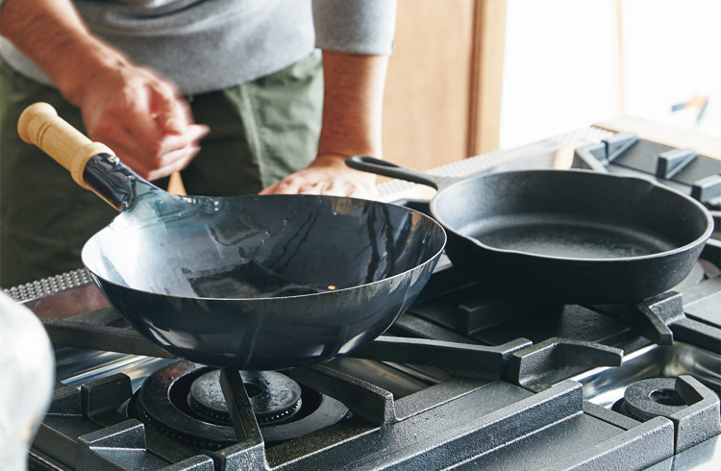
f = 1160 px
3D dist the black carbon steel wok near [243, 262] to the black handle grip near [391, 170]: 229mm
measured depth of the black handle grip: 1209mm
